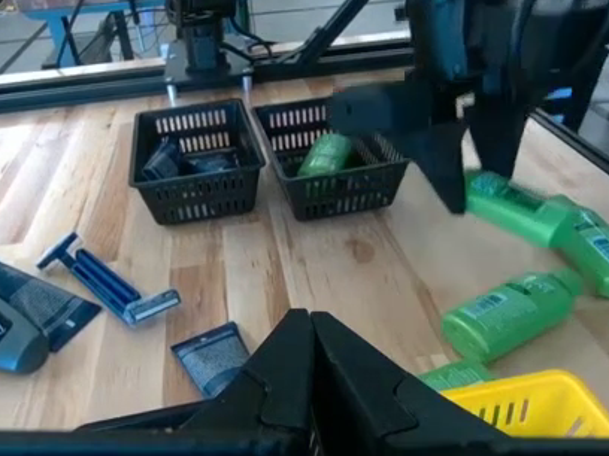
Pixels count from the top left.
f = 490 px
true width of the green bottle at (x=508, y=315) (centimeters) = 4
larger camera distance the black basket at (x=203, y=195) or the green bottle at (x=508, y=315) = black basket
